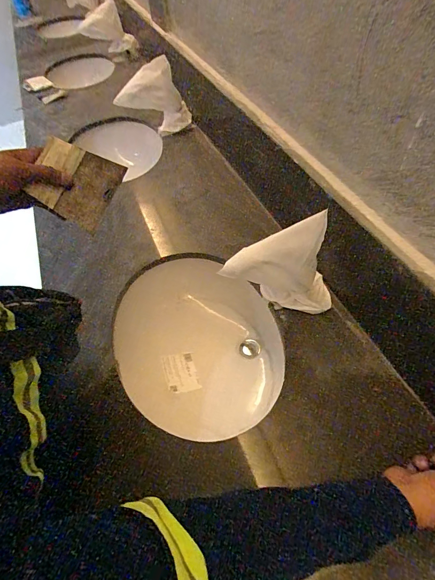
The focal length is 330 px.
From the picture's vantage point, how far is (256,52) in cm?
72.0

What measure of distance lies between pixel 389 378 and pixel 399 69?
0.463 metres

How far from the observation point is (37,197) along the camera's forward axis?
1.359 feet

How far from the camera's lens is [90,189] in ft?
1.461

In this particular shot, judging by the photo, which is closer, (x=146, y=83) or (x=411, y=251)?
(x=411, y=251)

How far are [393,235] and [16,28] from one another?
2.704 metres

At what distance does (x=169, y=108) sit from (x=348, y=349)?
2.905ft

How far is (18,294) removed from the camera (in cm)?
51.4

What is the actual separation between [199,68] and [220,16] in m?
0.171

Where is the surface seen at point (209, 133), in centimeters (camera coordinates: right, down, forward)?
(-2.5, -50.1, 107.1)

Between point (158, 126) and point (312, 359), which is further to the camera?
point (158, 126)

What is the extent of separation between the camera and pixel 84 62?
65.51 inches

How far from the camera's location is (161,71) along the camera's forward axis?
0.984 metres

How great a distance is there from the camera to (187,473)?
1.527 feet

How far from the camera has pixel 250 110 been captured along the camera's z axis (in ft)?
2.596

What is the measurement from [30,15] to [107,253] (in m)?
2.178

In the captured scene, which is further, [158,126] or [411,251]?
[158,126]

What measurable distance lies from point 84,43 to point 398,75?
216.4 cm

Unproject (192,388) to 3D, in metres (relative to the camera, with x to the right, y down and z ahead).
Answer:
(-0.059, 0.229, 0.777)

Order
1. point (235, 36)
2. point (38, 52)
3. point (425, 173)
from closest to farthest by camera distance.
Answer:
point (425, 173)
point (235, 36)
point (38, 52)

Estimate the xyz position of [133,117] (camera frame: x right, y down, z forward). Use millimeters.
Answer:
(-302, -622, 1206)

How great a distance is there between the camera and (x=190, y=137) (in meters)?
1.120

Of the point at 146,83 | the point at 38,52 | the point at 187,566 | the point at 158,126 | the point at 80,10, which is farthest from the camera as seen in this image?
the point at 38,52
